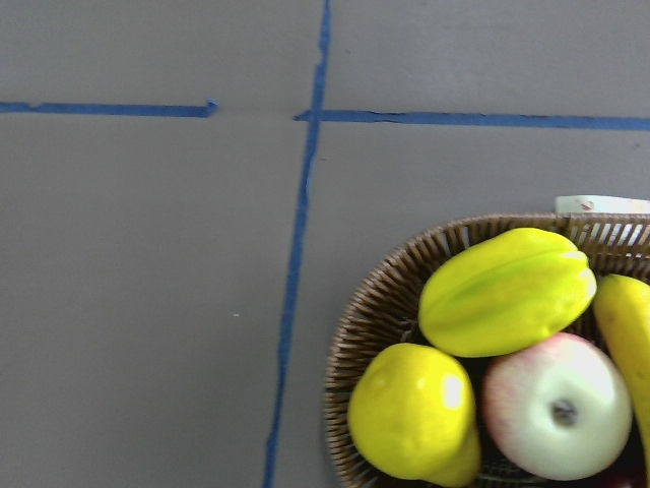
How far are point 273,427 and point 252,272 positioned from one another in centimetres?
11.7

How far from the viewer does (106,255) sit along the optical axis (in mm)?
395

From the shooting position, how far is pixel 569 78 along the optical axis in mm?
361

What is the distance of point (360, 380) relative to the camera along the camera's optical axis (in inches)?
12.04

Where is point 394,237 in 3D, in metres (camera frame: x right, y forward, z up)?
(0.052, 0.360, 0.004)

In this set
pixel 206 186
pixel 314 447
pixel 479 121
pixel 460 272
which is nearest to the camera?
pixel 460 272

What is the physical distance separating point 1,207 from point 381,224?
0.34 meters

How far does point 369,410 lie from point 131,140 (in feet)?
0.99

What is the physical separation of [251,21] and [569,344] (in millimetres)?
355

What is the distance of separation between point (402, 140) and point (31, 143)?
33.2cm

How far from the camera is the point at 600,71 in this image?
1.175ft

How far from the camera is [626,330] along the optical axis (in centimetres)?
26.7

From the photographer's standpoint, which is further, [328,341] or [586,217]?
[328,341]

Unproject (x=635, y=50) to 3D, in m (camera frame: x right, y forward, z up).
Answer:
(0.236, 0.357, 0.147)

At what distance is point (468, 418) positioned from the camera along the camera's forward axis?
27.1 centimetres

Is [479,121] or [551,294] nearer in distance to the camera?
[551,294]

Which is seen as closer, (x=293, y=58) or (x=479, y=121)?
(x=479, y=121)

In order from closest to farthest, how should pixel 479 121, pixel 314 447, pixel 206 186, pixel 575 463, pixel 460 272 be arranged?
pixel 575 463, pixel 460 272, pixel 314 447, pixel 479 121, pixel 206 186

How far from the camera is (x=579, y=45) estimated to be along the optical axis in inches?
14.34

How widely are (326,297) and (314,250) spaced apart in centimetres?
3.8

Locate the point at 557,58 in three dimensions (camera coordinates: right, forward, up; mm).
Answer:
(180, 365, 143)

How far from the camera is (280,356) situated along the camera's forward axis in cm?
35.8

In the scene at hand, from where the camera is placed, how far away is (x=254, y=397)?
0.36m
